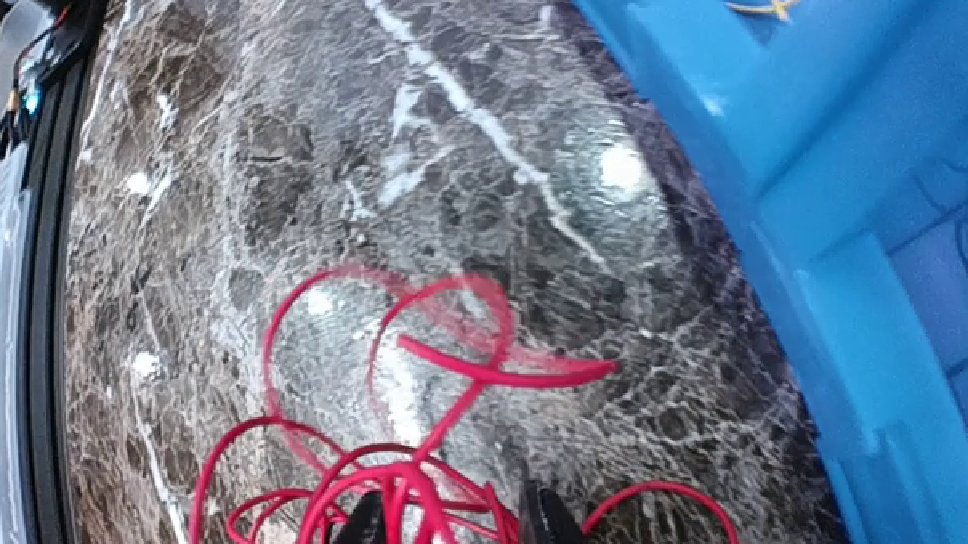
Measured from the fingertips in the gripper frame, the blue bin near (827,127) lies 47 millimetres to the right, 74 millimetres up and 4 millimetres back.
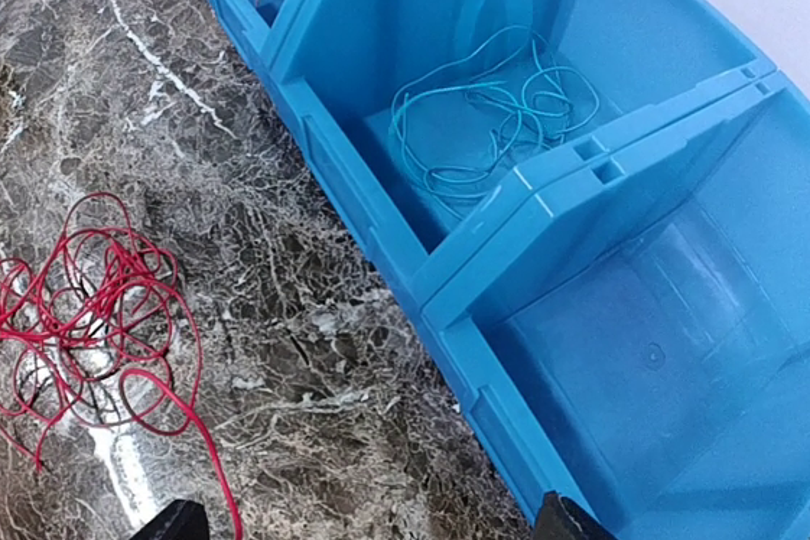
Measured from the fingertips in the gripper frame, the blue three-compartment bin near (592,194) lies 72 millimetres to the right, 48 millimetres up and 85 millimetres forward.
